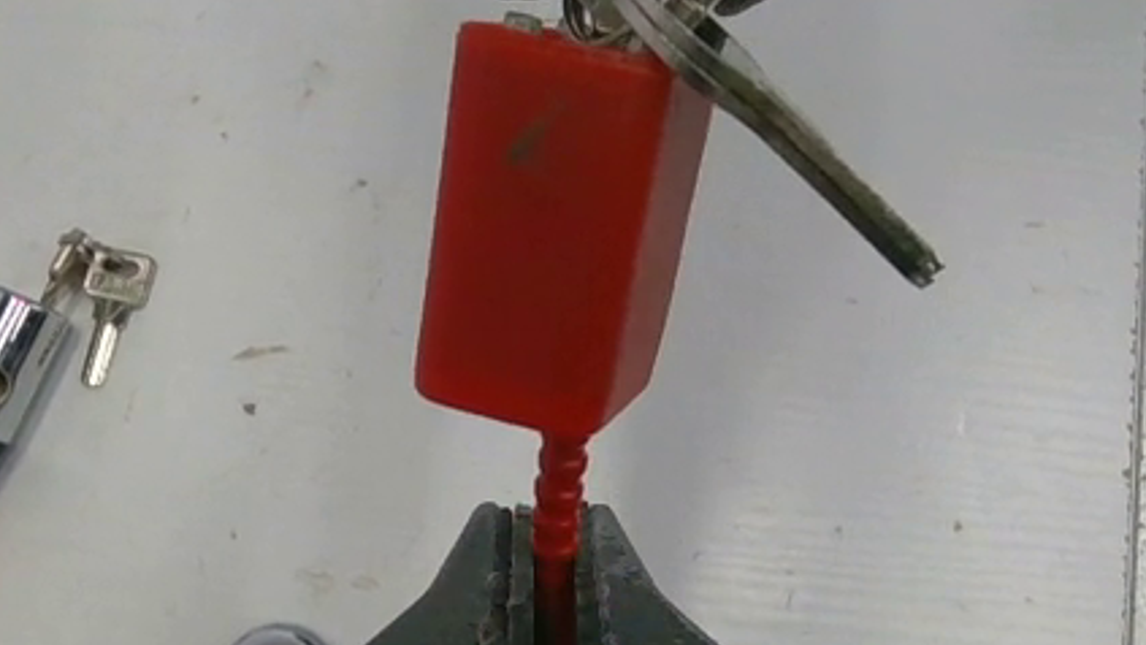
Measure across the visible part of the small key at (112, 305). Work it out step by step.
Real size ≈ 4.1 cm
Endpoints: (92, 387), (126, 250)
Size in the image = sqrt((126 - 92)^2 + (387 - 250)^2) = 141 px
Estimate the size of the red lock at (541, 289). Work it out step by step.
Real size ≈ 3.1 cm
Endpoints: (515, 423), (590, 46)
Size in the image = sqrt((590 - 515)^2 + (423 - 46)^2) = 384 px
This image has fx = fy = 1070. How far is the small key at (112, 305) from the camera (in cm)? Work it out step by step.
Depth = focal length * real size / size in the image = 1070 * 4.1 / 141 = 31.1 cm
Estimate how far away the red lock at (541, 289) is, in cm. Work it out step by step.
Depth = focal length * real size / size in the image = 1070 * 3.1 / 384 = 8.6 cm
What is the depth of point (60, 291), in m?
0.307
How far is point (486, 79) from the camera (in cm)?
8.5
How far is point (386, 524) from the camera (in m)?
0.285
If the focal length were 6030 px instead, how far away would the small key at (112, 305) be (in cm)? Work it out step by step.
Depth = focal length * real size / size in the image = 6030 * 4.1 / 141 = 175.3 cm
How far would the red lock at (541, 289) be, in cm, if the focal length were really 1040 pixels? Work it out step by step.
Depth = focal length * real size / size in the image = 1040 * 3.1 / 384 = 8.4 cm
